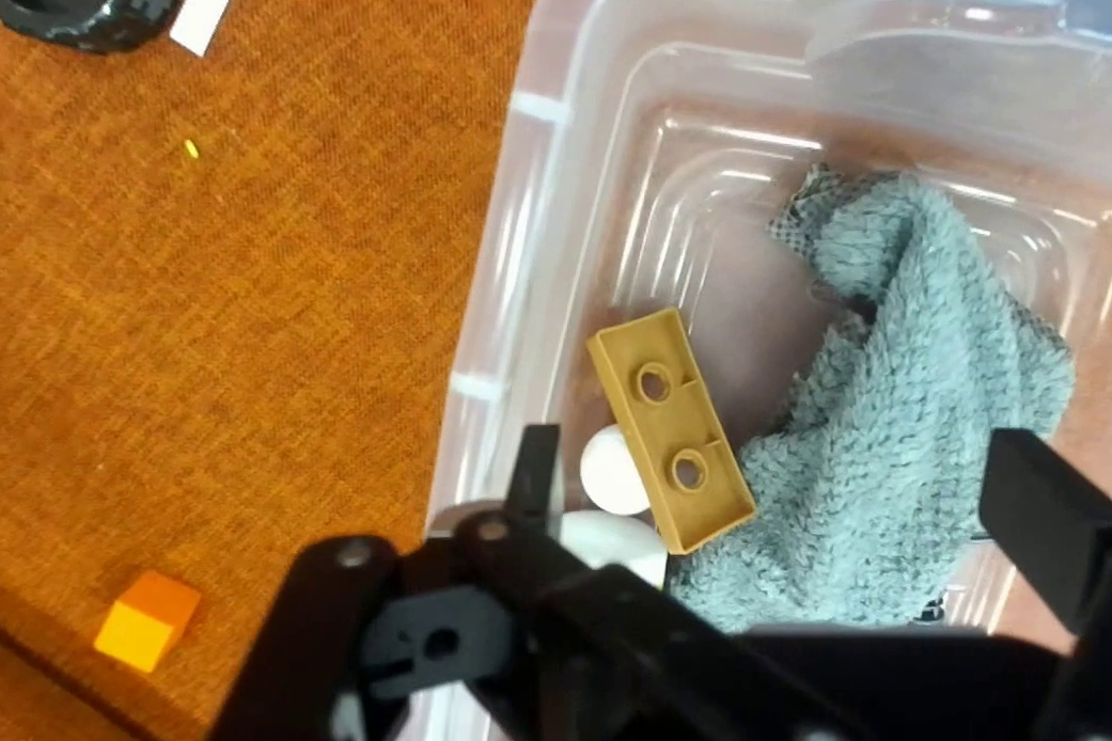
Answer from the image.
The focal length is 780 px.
<question>Hey, quick question: would the tan brick at (675, 425) be too wide for the gripper if the fingers open to 0.7 inches? Write 1 for yes and 0 for no.</question>
<answer>1</answer>
<question>The grey cloth at (898, 409) won't move. To reach it, does the plastic box at (526, 282) go up or down in the image?</question>
<answer>down</answer>
<question>Which vertical direction in the frame gets the tan brick at (675, 425) over to the plastic box at (526, 282)?</question>
<answer>up</answer>
<question>In the photo, does the grey cloth at (898, 409) lie right or left of the tan brick at (675, 425)?</question>
<answer>right</answer>
